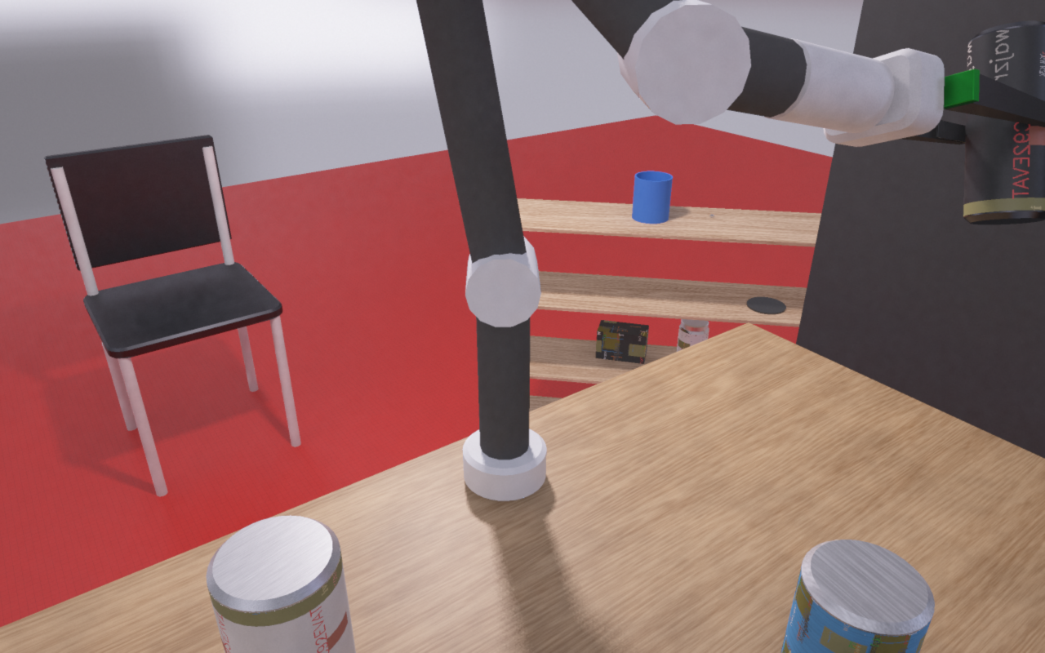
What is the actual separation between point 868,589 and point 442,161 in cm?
495.5

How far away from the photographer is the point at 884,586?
390 millimetres

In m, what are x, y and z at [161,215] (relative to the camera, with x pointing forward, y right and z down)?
(2.119, -1.034, -0.317)

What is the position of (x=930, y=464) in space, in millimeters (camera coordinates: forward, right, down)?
(677, 373, 126)

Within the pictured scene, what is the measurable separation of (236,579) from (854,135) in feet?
1.479

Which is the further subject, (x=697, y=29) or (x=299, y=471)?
(x=299, y=471)

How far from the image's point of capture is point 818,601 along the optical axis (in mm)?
386

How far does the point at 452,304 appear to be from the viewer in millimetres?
3097

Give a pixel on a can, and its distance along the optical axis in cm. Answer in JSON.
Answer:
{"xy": [1005, 144], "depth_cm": 50.9}

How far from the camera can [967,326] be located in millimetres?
843

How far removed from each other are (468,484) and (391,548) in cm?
8.9

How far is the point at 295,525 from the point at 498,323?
0.202 meters

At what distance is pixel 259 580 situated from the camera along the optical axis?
0.408 metres

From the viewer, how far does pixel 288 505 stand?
198.6cm

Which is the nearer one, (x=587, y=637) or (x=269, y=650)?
(x=269, y=650)

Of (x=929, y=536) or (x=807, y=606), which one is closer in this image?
(x=807, y=606)

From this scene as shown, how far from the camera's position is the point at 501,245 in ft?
1.761

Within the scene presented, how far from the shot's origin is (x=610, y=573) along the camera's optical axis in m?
0.559
